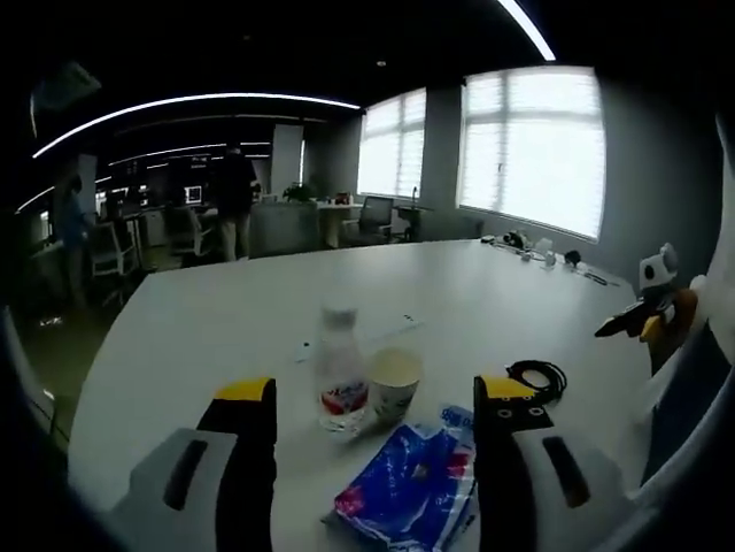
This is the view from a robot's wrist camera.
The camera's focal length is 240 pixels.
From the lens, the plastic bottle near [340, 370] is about 7.5 inches away.
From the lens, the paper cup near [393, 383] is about 9.2 inches away.
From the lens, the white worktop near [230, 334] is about 15.7 inches away.
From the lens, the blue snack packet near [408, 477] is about 6.4 inches away.
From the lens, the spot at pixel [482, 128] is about 87.9 inches away.
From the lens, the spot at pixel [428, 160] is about 117.3 inches away.
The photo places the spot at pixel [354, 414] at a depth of 8.5 inches.
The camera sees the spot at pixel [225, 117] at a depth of 144.6 inches.
